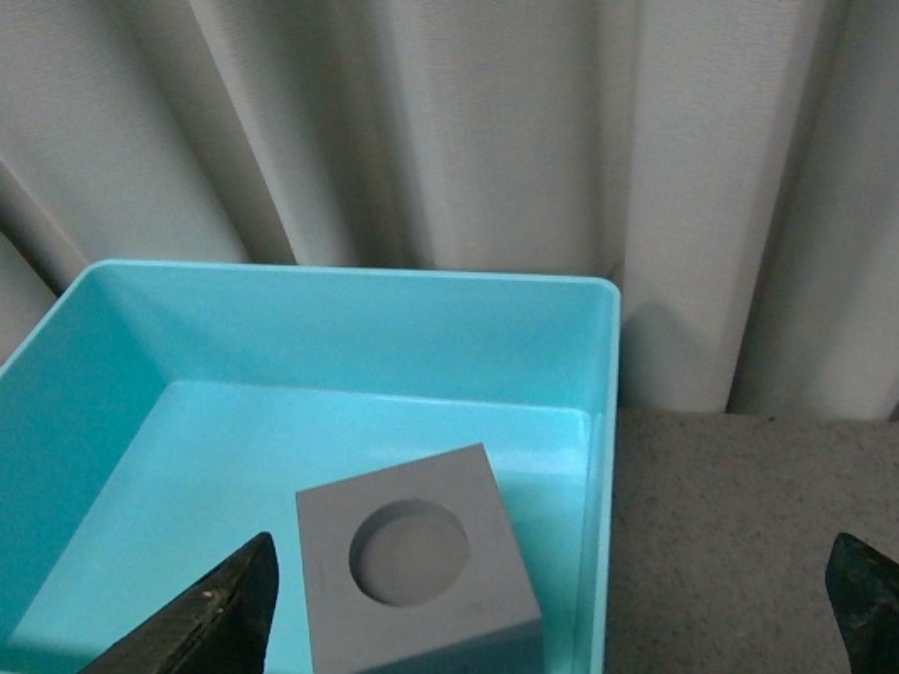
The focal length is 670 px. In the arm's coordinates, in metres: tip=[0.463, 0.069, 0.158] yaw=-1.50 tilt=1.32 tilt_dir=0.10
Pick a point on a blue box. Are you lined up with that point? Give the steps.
Blue box: at (153, 427)
Going straight down, the gripper lands: below the image
Offset right in the image ≈ -0.260 m
Offset up in the image ≈ 0.251 m
Image right, in the arm's axes = (cos(yaw), sin(yaw)) = (cos(-1.50), sin(-1.50)) = (0.071, -0.997)
Image up, in the arm's axes = (-sin(yaw), cos(yaw)) = (0.997, 0.071)
Move = offset right * image right + offset up * image up = -0.260 * (0.071, -0.997) + 0.251 * (0.997, 0.071) = (0.232, 0.277) m
Goal = tip + move = (0.463, 0.069) + (0.232, 0.277) = (0.695, 0.346) m
Distance to move = sqrt(0.232^2 + 0.277^2) = 0.361 m
Lined up (within 0.02 m)? 0.361 >= 0.02, so no
